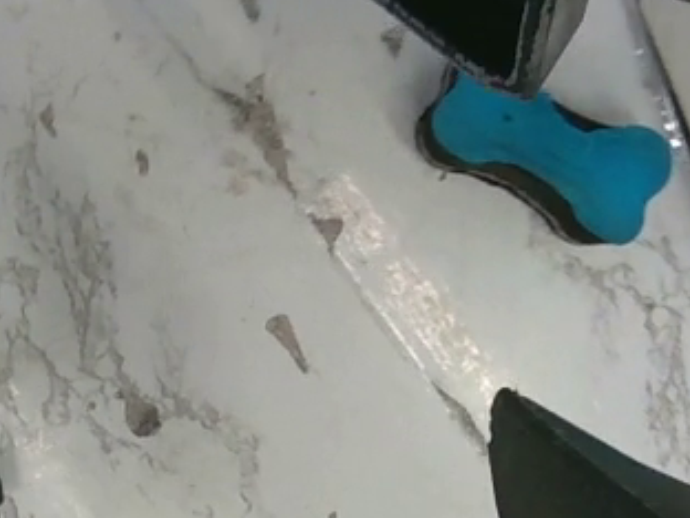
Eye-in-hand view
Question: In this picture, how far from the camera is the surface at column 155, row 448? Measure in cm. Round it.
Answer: It's 26 centimetres away.

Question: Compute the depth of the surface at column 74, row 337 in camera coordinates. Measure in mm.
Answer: I'd say 254 millimetres.

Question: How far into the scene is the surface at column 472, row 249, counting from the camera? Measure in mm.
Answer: Somewhere near 281 millimetres.

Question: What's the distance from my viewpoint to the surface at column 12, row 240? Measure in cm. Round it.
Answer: It's roughly 25 centimetres from the lens.

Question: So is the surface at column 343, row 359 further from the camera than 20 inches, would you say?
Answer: no

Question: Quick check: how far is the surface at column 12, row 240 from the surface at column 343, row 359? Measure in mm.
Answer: approx 108 millimetres

